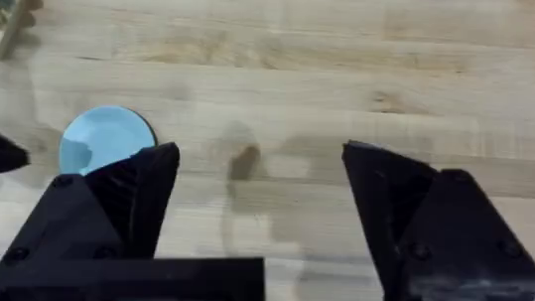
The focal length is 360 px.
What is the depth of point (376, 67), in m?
0.446
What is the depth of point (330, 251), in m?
0.422
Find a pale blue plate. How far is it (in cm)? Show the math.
Pixel: (109, 132)
Endpoints: (58, 153), (143, 119)
Apparent size = √((143 - 58)² + (153 - 119)²) = 92 px
Actual size ≈ 10.8 cm
Distance = focal length · actual size / apparent size = 360 · 10.8 / 92 = 42.3 cm
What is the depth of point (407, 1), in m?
0.455
